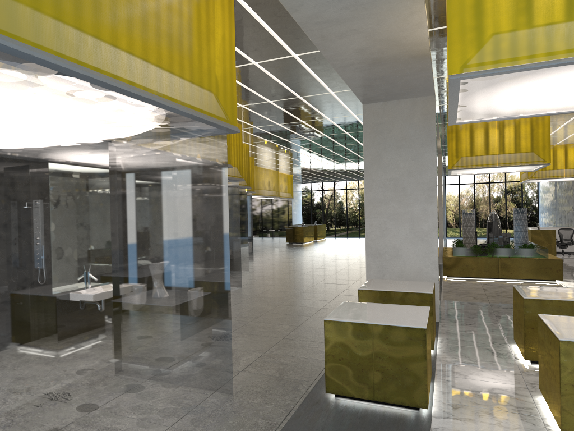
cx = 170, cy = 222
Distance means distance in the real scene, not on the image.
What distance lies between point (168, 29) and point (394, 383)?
5.30 m

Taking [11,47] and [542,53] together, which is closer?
[11,47]

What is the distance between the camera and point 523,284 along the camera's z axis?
16556 millimetres

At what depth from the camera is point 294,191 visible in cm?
4954

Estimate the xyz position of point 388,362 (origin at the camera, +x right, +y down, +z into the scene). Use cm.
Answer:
(289, 185, 636)

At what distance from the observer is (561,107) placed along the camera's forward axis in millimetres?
7185

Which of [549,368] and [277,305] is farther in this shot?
[277,305]

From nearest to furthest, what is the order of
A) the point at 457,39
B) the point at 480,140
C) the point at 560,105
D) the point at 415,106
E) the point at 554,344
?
the point at 457,39, the point at 554,344, the point at 560,105, the point at 415,106, the point at 480,140

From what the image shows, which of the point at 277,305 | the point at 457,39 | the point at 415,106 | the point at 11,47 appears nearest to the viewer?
the point at 11,47

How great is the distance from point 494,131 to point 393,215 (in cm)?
882

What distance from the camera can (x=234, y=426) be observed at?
599cm

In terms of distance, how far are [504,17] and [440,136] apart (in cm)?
1540

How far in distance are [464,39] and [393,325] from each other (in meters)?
3.55

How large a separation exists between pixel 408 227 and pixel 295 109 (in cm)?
527

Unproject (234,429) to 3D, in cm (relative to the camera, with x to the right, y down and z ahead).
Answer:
(77, 255, 591)

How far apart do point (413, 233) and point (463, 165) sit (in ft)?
27.2

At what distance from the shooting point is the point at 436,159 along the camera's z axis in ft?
37.1

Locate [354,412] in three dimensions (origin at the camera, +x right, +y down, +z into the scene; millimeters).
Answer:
(2423, 2511, 6332)

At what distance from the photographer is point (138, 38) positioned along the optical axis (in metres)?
4.80

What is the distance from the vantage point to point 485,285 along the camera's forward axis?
1663 cm

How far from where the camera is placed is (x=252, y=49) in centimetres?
941

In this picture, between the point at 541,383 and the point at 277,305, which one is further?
the point at 277,305

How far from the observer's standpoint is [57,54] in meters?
3.80
